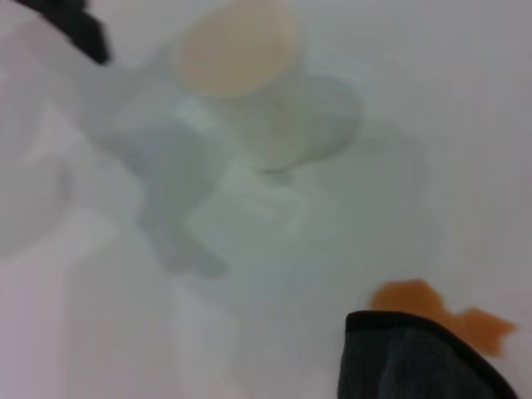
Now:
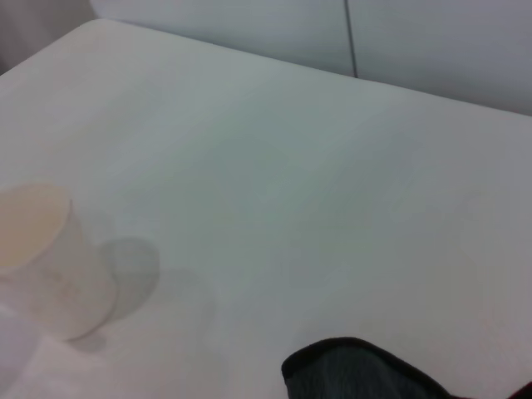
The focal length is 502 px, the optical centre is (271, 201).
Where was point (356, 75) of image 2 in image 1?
out of view
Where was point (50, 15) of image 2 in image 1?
out of view
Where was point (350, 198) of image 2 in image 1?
out of view
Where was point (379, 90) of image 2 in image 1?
out of view
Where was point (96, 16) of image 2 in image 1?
out of view
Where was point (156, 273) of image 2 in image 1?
[360, 120]
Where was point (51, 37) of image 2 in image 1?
out of view
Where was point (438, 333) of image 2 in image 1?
out of view
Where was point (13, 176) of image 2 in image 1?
out of view
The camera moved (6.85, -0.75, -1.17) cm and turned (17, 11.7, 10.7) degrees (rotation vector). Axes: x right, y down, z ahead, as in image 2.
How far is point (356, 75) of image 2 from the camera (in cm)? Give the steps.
Same point in image 1: out of view, so can't triangulate
Depth by eye ≈ 46.6 cm
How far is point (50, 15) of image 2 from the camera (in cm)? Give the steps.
Same point in image 1: out of view, so can't triangulate
Depth by eye ≈ 128.3 cm
